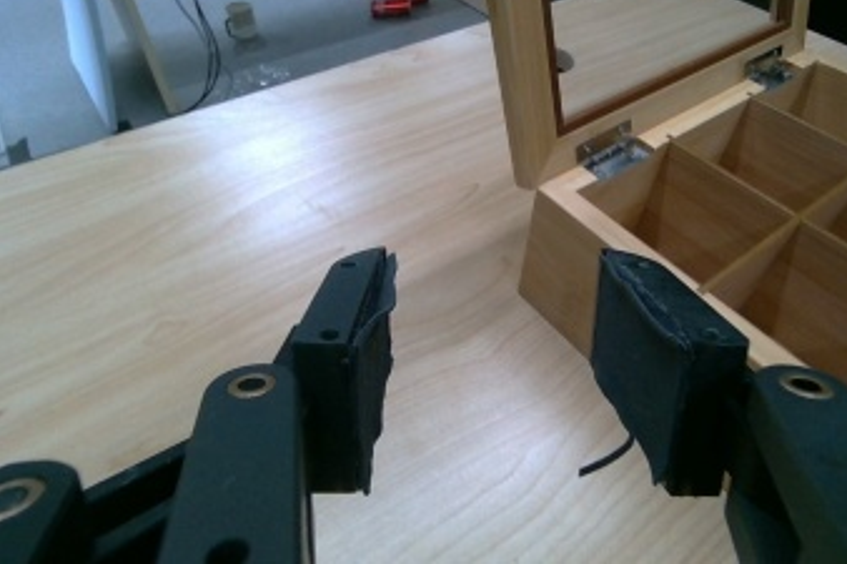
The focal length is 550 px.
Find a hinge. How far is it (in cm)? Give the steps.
Pixel: (612, 151)
Endpoints: (602, 133), (621, 168)
Apparent span = sqrt((621 - 602)^2 + (168 - 133)^2) = 40 px
Actual span ≈ 1.9 cm
Depth = focal length * actual span / apparent span = 550 * 1.9 / 40 = 26.1 cm
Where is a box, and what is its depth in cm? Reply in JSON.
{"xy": [682, 124], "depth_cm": 27.5}
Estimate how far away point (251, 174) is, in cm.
35.8
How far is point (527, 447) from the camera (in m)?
0.237
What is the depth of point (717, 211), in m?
0.260
